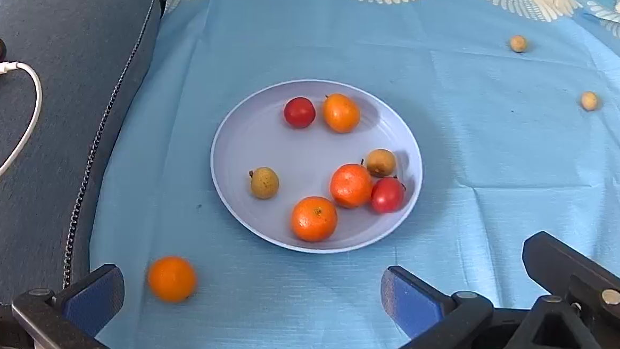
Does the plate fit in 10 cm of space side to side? nope
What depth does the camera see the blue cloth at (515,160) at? about 36.5 cm
